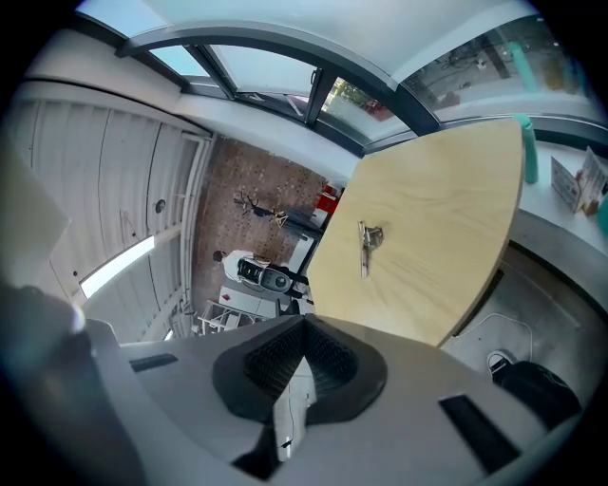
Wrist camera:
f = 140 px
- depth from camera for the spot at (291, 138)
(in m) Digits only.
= 1.261
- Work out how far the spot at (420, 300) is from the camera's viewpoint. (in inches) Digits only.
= 7.0
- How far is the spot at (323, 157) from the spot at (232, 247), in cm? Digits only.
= 242.8
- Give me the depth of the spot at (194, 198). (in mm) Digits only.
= 2137
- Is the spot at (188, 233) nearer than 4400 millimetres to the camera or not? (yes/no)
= Yes
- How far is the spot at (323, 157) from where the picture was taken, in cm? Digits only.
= 136.6
